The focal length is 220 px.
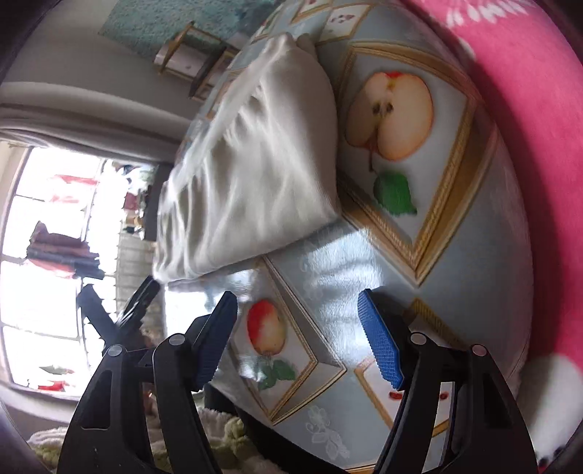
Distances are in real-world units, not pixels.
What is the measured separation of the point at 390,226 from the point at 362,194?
2.7cm

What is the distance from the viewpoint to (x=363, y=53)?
12.3cm

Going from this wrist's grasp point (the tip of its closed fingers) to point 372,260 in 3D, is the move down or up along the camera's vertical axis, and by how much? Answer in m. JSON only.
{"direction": "up", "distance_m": 0.024}

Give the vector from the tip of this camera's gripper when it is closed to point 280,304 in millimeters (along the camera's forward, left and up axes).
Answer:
(53, 15, -18)

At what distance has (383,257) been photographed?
0.114m

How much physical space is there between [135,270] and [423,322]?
9.402 feet

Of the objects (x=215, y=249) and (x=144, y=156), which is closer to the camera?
(x=215, y=249)

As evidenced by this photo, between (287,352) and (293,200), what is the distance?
0.399 ft

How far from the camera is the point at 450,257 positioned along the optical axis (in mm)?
85

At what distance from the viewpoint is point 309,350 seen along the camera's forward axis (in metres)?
0.154

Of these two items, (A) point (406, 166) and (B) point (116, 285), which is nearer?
(A) point (406, 166)

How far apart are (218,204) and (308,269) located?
111mm

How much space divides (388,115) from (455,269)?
9.2 cm

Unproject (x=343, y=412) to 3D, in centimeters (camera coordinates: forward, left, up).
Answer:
(12.2, -3.2, -12.3)

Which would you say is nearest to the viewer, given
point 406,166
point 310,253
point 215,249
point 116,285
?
point 406,166

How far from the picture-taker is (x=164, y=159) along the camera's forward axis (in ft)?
4.654

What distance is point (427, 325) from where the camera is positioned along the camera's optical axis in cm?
8.8

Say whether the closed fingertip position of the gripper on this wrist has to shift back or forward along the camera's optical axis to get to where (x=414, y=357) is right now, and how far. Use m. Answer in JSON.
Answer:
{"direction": "back", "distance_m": 0.065}

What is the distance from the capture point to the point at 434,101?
0.091m

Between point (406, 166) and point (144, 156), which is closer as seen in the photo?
point (406, 166)

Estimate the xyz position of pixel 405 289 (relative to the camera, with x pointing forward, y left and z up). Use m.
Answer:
(0.100, -0.053, -0.025)

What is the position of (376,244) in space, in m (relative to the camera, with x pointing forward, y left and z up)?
(0.117, -0.043, -0.003)

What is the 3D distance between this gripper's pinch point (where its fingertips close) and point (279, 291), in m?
0.059

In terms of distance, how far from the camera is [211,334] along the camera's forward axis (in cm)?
8.3

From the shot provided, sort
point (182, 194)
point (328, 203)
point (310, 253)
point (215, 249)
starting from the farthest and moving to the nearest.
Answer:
point (182, 194) → point (215, 249) → point (310, 253) → point (328, 203)

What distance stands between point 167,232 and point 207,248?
196 mm

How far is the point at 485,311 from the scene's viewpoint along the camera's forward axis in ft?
0.226
